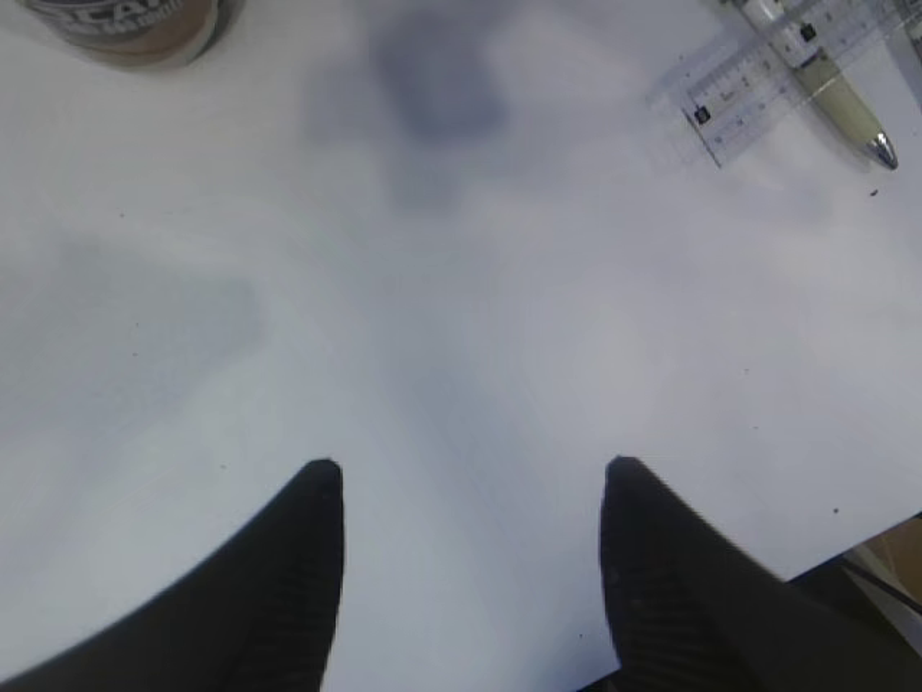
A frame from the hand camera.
**Question:** what depth is the coffee at
Options: 19 cm | 10 cm
**Answer:** 19 cm

**Question:** relative position of the ruler wrt fingertips in gripper coords
Options: left: 10 cm, then down: 6 cm, then forward: 18 cm | right: 10 cm, then down: 6 cm, then forward: 18 cm | left: 10 cm, then up: 6 cm, then forward: 18 cm | right: 10 cm, then up: 6 cm, then forward: 18 cm
**Answer:** right: 10 cm, then up: 6 cm, then forward: 18 cm

**Question:** What horizontal-and-vertical displacement aligns the gripper with the coffee?
Options: right: 9 cm, then up: 8 cm | left: 9 cm, then up: 8 cm | left: 9 cm, then down: 8 cm | right: 9 cm, then down: 8 cm
**Answer:** left: 9 cm, then up: 8 cm

